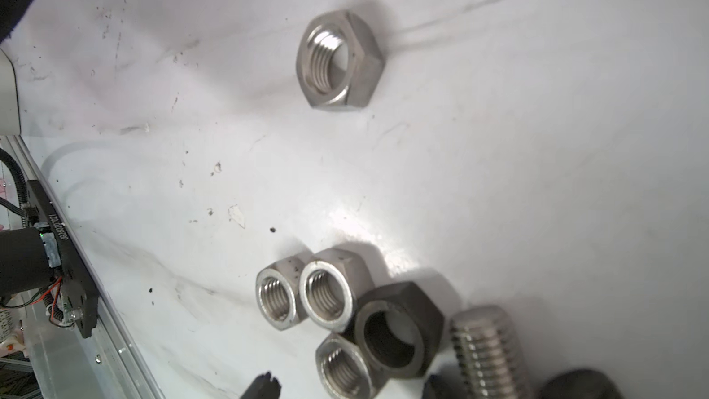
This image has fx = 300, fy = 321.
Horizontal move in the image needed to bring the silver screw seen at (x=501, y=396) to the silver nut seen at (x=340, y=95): left.
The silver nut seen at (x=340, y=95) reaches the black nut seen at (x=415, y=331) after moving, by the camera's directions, 0.021 metres right, 0.062 metres down and 0.001 metres back.
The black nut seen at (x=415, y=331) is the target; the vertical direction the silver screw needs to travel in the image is up.
